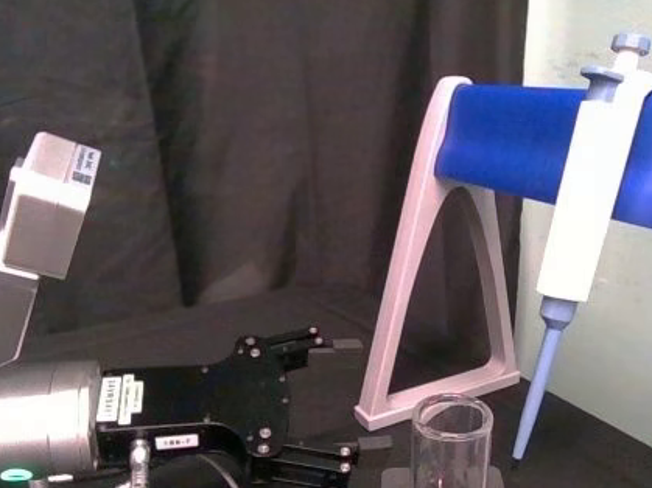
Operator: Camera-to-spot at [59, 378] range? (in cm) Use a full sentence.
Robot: The range from the camera to the spot at [59, 378] is 31.2cm.
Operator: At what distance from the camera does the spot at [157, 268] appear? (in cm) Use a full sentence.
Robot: Relative to the camera, the spot at [157, 268] sits at a depth of 74.9cm.
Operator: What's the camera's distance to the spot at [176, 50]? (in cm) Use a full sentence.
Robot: The range from the camera to the spot at [176, 50] is 70.9cm.
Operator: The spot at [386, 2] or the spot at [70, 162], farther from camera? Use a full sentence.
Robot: Ranking the spot at [386, 2] and the spot at [70, 162] by depth, the farther comes out as the spot at [386, 2].
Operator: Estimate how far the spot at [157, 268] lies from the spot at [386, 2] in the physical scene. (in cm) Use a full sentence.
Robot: A string stretched from the spot at [386, 2] to the spot at [157, 268] would measure 42.8cm.
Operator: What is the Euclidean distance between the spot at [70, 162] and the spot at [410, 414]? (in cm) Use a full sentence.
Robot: Measured in 3D, the distance from the spot at [70, 162] to the spot at [410, 414] is 36.5cm.
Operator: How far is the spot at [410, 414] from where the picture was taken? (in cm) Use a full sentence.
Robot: Seen from the camera, the spot at [410, 414] lies at a depth of 51.4cm.
